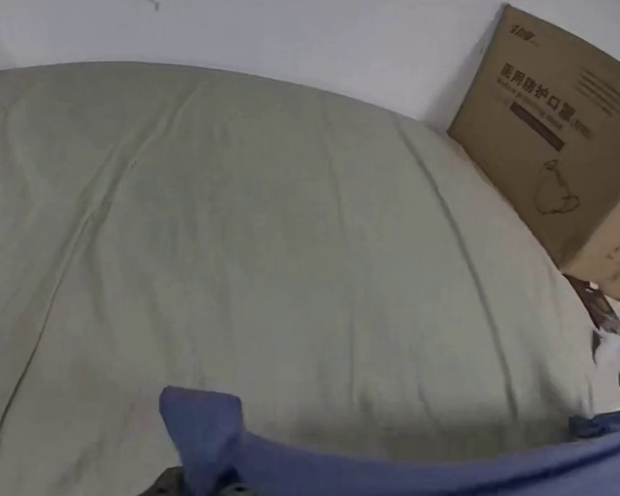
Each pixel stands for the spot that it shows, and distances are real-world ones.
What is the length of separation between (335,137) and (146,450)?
0.628 m

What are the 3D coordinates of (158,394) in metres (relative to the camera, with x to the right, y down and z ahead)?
(-0.104, 0.102, 0.218)

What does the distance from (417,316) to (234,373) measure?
0.717 ft

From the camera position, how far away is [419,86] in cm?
102.8

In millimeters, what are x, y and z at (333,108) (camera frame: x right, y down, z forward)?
(72, -332, 839)

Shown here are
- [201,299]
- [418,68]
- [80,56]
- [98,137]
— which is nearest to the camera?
[201,299]

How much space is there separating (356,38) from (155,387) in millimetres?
982

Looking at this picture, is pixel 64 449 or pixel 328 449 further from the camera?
pixel 328 449

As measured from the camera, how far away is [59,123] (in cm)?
45.1

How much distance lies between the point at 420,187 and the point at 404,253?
0.237m

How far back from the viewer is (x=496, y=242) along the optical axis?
0.634 m

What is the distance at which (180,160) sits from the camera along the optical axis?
1.476 feet

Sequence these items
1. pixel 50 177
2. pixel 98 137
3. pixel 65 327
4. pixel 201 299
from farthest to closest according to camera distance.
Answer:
1. pixel 98 137
2. pixel 50 177
3. pixel 201 299
4. pixel 65 327

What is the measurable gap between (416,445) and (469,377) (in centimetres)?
11.9

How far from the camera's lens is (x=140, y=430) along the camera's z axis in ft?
0.637

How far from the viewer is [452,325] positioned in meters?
0.401

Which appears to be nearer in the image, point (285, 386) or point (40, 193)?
point (285, 386)

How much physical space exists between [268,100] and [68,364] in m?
0.678

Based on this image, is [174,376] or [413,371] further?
[413,371]

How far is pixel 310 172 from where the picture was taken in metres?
0.535

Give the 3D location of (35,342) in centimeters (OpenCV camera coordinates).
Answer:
(-20.4, 6.6, 20.5)

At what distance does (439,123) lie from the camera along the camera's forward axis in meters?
1.131

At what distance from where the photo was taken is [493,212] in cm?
74.7
